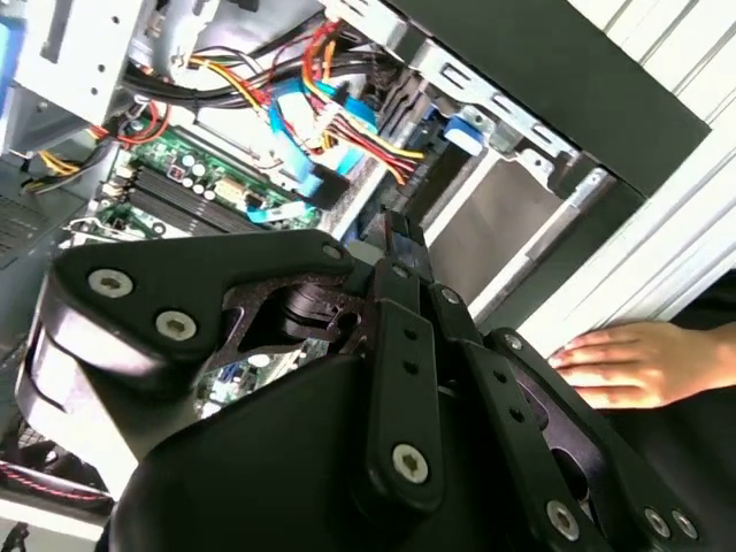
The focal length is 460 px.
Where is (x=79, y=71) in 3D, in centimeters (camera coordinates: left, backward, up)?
(11.4, -18.0, 8.1)

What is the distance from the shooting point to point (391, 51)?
17.4cm

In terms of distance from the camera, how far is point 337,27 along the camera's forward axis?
0.683ft

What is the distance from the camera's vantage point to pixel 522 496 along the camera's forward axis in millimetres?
69

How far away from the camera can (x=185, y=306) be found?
7.5 cm

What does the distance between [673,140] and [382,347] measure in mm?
176

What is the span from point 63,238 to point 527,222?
13.37 inches

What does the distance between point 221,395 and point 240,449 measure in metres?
0.445

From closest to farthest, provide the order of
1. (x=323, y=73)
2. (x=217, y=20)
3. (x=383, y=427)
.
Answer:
(x=383, y=427) < (x=323, y=73) < (x=217, y=20)

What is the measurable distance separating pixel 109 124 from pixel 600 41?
0.287 metres

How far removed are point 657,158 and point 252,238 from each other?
7.07 inches

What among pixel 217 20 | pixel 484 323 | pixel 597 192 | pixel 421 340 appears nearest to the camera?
pixel 421 340

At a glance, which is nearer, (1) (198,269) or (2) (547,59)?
(1) (198,269)

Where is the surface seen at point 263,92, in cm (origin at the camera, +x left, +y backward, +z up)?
(6.2, -27.2, 10.9)

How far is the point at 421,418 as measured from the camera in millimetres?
74

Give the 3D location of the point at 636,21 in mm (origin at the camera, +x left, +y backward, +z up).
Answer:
(-193, -322, 181)

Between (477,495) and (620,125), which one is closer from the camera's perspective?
(477,495)

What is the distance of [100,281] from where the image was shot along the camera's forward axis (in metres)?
0.071

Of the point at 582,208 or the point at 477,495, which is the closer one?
the point at 477,495

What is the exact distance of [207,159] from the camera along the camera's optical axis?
347 millimetres

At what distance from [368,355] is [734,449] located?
595 mm

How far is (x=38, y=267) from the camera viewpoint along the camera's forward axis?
33.4cm

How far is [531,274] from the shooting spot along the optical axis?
22.2 centimetres
